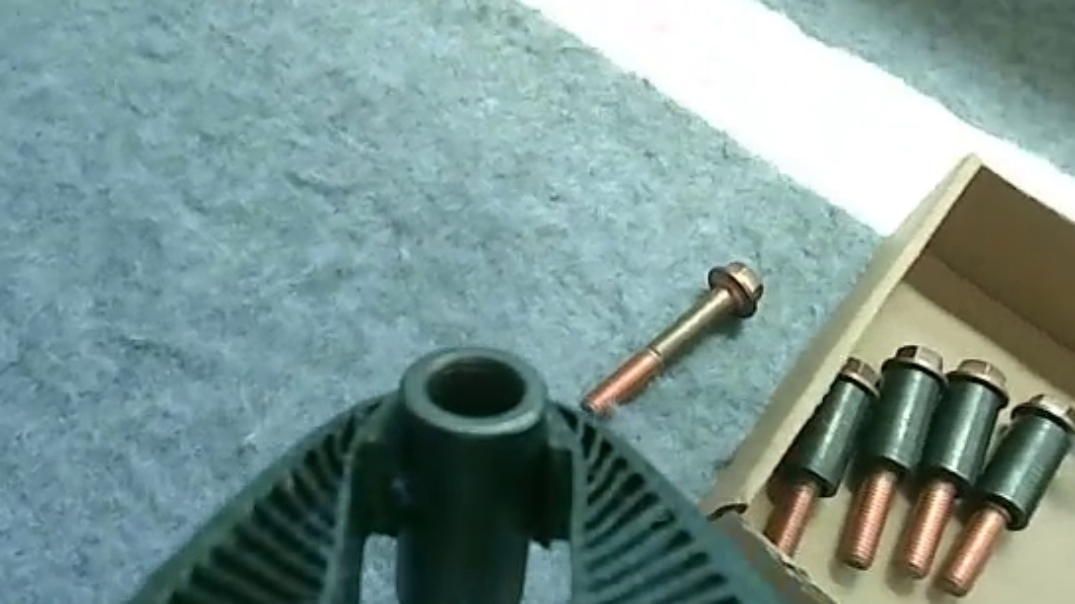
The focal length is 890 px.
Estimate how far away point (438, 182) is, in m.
0.320
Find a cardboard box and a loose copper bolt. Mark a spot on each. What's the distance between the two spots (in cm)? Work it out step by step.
Cardboard box: pixel (1024, 231), depth ≈ 29.9 cm
Loose copper bolt: pixel (669, 340), depth ≈ 29.2 cm
Difference in the image plane ≈ 12.5 cm
Depth difference = 29.9 - 29.2 = 0.7 cm
Distance = sqrt(difference in the image plane^2 + depth difference^2) = sqrt(12.5^2 + 0.7^2) = 12.5 cm
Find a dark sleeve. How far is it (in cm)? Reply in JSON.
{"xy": [460, 482], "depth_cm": 11.0}
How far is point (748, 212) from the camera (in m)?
0.332
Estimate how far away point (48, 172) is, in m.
0.301
